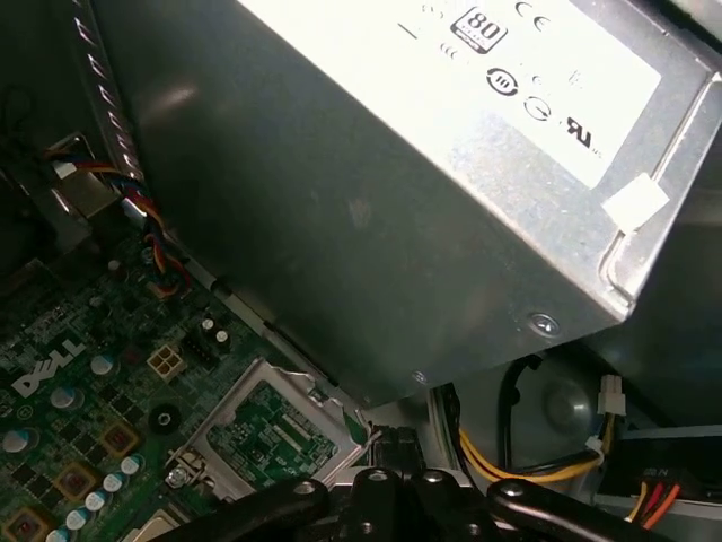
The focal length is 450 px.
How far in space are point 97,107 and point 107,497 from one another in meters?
0.14

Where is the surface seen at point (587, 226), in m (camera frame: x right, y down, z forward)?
(0.038, -0.009, 0.074)

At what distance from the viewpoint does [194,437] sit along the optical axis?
0.564 ft

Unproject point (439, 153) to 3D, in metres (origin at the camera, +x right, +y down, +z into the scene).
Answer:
(0.013, -0.020, 0.072)

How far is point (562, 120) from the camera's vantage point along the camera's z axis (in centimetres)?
8.2

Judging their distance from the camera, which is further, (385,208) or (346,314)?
(346,314)

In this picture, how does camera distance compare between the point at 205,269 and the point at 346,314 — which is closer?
the point at 346,314

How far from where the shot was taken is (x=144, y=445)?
166mm

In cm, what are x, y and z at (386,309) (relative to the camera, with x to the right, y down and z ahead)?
(0.7, 0.9, 11.9)

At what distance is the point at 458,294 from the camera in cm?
9.2

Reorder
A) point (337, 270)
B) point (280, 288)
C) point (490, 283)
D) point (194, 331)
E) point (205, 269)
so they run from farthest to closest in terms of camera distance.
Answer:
1. point (205, 269)
2. point (194, 331)
3. point (280, 288)
4. point (337, 270)
5. point (490, 283)

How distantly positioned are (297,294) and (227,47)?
0.09 metres

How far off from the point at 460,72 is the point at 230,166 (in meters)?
0.07

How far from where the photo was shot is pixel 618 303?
7.0cm

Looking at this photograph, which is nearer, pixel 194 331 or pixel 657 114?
pixel 657 114

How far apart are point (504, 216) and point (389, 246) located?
31 millimetres

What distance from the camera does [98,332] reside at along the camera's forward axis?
177 mm

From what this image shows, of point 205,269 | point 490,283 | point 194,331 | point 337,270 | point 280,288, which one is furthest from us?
point 205,269

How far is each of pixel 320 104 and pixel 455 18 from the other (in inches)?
1.27

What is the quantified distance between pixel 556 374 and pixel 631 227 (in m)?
0.18

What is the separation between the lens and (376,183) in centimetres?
8.4

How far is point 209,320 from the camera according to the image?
179mm

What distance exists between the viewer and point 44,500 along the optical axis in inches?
5.97
